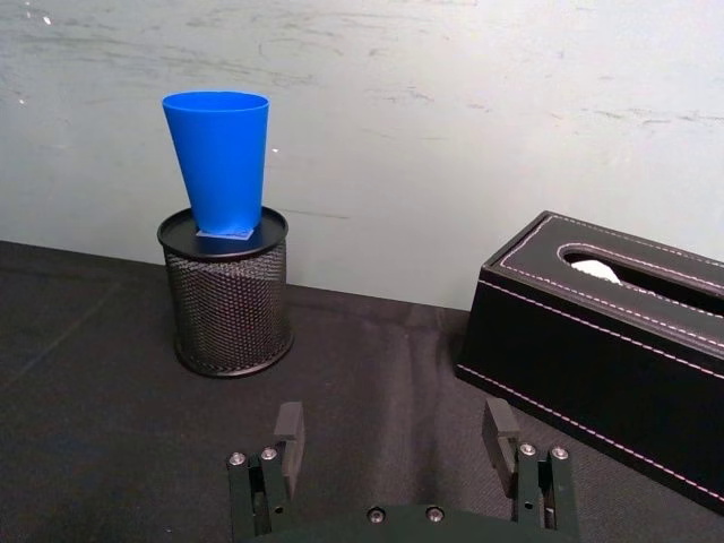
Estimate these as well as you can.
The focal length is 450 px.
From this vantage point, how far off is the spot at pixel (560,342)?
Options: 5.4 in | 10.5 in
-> 10.5 in
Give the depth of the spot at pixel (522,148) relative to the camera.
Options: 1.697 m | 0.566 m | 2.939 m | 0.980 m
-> 0.566 m
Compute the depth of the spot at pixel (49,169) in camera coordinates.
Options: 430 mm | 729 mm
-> 729 mm
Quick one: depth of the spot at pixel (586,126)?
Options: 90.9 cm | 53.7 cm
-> 53.7 cm
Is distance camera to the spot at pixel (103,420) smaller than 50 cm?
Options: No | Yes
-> Yes
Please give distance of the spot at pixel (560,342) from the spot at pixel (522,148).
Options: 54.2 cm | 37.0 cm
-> 37.0 cm
